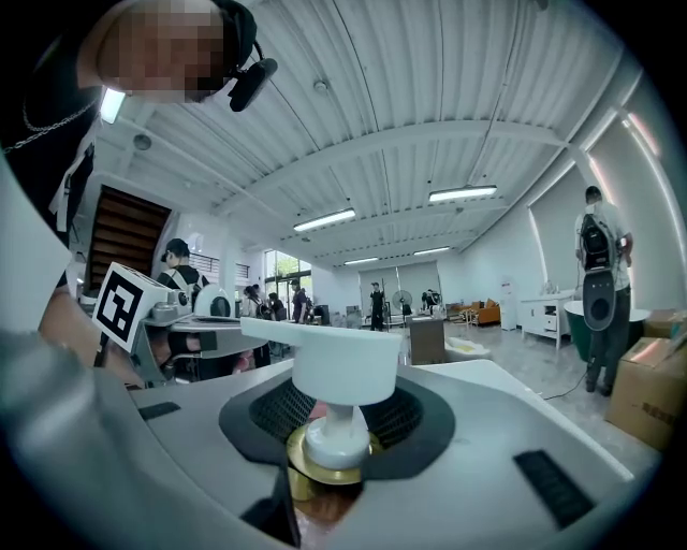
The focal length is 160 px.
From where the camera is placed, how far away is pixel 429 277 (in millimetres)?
5024

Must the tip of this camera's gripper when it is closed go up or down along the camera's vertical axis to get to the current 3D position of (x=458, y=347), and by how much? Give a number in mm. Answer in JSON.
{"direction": "down", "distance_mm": 982}

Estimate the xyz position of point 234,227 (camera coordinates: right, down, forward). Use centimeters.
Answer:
(-199.6, -100.1, 268.9)

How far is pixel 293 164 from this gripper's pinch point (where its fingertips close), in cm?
232.4

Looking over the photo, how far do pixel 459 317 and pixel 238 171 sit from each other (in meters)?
6.737

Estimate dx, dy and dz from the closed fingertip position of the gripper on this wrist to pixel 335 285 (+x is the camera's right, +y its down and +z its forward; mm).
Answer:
(-138, 110, 4957)

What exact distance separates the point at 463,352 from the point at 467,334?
1.863 m

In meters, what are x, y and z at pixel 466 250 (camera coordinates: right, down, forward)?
(4.229, -0.979, 4.608)

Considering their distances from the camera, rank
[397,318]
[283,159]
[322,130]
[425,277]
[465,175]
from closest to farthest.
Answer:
[322,130], [283,159], [465,175], [425,277], [397,318]

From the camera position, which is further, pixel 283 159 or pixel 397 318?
pixel 397 318

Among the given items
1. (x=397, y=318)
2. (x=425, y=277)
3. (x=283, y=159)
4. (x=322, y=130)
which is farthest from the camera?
(x=397, y=318)

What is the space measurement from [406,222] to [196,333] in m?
4.143

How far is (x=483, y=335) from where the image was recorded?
2.789m

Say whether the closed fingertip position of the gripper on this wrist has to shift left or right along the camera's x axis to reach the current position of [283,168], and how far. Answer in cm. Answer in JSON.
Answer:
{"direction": "left", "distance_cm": 72.6}

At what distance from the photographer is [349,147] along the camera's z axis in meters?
1.526

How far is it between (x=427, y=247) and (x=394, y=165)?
10.641 feet

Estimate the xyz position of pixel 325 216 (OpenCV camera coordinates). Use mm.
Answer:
(-242, -1077, 2643)

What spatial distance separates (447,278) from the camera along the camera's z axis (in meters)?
4.817

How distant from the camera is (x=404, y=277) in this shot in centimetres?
528.3

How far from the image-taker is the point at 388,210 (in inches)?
121.36

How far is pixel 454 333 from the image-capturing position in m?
3.441

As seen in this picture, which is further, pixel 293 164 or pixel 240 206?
pixel 240 206

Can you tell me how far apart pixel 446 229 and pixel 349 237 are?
2739 mm

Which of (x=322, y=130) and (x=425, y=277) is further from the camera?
(x=425, y=277)

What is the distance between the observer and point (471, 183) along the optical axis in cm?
211.9

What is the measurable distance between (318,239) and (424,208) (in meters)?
2.527

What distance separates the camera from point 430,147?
5.195 feet
